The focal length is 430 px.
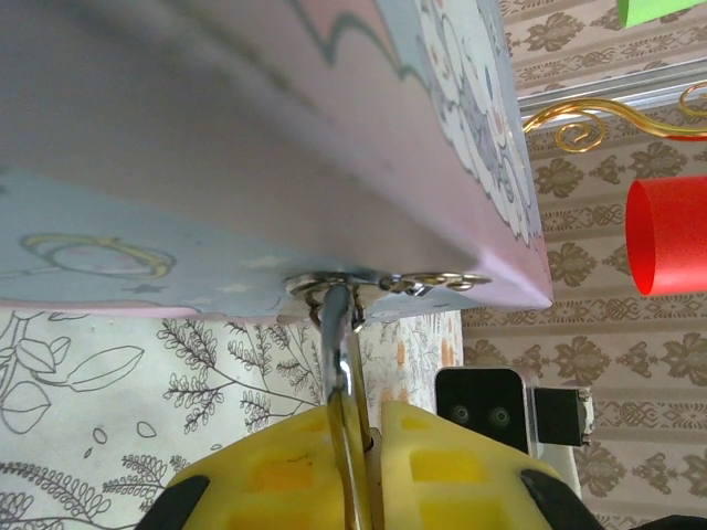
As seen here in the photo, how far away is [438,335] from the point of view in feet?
1.522

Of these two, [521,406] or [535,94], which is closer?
[521,406]

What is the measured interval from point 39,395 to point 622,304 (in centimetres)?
67.9

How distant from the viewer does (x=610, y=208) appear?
63.9 cm

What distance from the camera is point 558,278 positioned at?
64.3cm

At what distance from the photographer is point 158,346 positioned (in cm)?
11.7

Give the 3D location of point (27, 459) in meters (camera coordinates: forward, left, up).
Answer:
(0.085, 0.065, -0.039)

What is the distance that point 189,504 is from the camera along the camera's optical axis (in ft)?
0.189

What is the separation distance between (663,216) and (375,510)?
0.290 metres

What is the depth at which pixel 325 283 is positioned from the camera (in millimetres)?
73

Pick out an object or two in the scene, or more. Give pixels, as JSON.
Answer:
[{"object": "shackle", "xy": [345, 353]}]

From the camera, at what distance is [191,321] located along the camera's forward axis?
130mm

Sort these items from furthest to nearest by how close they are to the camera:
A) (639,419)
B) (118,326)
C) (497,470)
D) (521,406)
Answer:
1. (639,419)
2. (521,406)
3. (118,326)
4. (497,470)

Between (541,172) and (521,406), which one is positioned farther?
(541,172)

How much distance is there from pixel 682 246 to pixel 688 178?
53 millimetres

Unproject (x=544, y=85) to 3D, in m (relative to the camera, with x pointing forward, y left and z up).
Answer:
(0.665, -0.291, 0.281)

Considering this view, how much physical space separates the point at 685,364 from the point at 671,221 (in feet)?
1.324

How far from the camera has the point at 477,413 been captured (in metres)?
0.189
